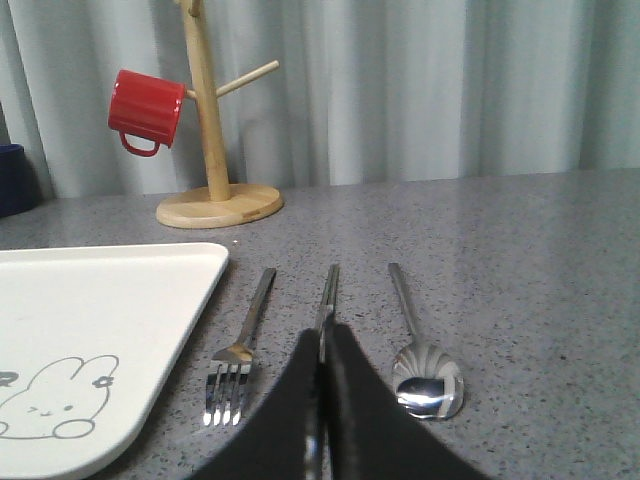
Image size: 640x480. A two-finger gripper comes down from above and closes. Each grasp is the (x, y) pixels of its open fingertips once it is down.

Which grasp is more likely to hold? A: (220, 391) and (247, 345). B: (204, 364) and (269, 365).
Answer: B

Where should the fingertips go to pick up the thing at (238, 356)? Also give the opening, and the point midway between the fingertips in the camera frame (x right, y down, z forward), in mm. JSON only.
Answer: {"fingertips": [[188, 380], [271, 375]], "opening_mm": 47, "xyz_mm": [-49, 84, 278]}

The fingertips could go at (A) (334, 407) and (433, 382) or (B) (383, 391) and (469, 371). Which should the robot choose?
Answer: B

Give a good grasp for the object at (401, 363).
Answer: [[375, 389], [467, 364]]

